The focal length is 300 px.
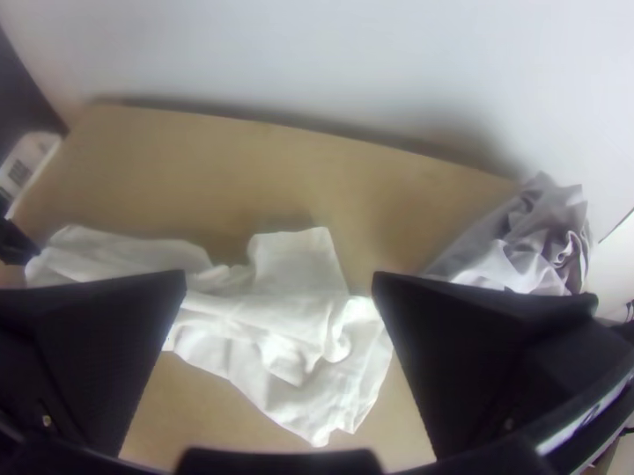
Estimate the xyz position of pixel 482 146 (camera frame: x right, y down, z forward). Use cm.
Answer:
(34.6, -17.3, 53.4)

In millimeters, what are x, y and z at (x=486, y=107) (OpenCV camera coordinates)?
(319, -224, 455)

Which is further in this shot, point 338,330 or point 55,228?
point 55,228

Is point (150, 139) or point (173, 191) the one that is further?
point (150, 139)

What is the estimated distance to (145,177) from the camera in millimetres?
489

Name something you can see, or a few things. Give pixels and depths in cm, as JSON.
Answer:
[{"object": "crumpled cloth", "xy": [272, 325], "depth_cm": 31.1}]

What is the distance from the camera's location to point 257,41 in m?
0.485

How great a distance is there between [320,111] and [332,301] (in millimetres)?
435

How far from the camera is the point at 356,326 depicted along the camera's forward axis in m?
0.317

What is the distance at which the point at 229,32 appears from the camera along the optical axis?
476mm

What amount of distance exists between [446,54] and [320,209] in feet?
1.094

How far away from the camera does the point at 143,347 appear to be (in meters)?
0.071

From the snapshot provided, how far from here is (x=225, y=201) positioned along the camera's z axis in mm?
449

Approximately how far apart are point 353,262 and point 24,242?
0.543m

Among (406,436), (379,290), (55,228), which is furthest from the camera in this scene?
(55,228)

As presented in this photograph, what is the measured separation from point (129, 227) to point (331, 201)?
33.6cm

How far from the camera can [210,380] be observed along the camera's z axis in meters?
0.328

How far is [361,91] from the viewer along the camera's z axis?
527 millimetres
